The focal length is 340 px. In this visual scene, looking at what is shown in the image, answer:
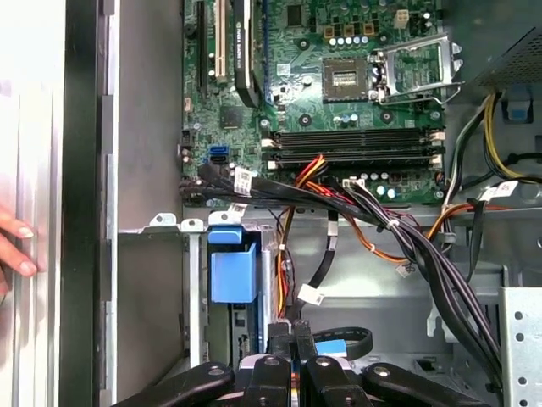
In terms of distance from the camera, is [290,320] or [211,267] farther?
[290,320]

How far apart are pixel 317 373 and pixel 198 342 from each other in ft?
0.31

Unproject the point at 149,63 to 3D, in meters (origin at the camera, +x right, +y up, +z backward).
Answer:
(-0.095, 0.114, -0.265)

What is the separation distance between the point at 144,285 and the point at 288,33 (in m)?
0.26

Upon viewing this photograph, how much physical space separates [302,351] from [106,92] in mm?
160

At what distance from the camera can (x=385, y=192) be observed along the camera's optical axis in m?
0.30

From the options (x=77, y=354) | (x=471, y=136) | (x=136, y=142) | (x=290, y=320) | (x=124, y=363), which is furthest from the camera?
(x=471, y=136)

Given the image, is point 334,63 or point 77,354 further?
point 334,63

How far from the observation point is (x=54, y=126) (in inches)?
14.34

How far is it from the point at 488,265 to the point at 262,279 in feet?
0.75

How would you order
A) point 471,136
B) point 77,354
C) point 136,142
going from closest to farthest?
point 77,354
point 136,142
point 471,136

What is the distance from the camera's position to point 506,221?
0.681 feet

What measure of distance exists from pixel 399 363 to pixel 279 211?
18.1cm

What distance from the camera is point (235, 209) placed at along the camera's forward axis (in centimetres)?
26.6

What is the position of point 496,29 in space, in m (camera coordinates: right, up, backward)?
(0.157, 0.122, -0.229)

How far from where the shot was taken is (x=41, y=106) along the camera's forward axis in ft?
1.20

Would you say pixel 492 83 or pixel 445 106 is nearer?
pixel 492 83

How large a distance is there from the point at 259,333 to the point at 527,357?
0.13 meters

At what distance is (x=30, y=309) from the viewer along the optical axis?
0.36m

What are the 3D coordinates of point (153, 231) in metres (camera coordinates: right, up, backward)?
(-0.066, -0.014, -0.190)

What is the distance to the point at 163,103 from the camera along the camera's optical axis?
0.29m

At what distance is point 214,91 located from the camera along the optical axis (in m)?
0.32

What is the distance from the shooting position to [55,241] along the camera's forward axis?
35.8cm
